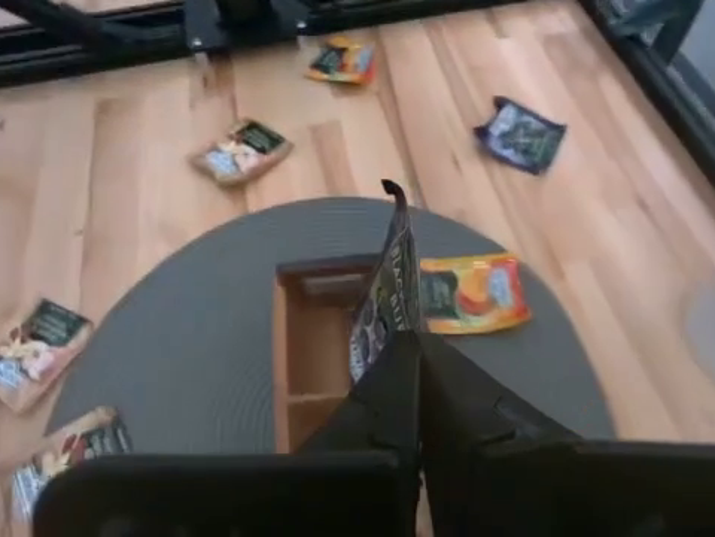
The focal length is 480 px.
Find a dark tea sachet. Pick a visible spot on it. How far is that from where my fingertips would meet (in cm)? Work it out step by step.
Where the fingertips would meet: pixel (414, 354), depth ≈ 10.9 cm
Dark tea sachet: pixel (519, 136), depth ≈ 43.0 cm
Forward = object depth - fingertip depth = 43.0 - 10.9 = 32.1 cm
Right of the fingertips ≈ 12.5 cm
Down from the fingertips ≈ -13.9 cm
Total distance = √(forward² + right² + down²) = √(32.1² + 12.5² + (-13.9)²) = 37.1 cm
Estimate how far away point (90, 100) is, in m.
0.479
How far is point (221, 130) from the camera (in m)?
0.453
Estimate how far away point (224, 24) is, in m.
0.494
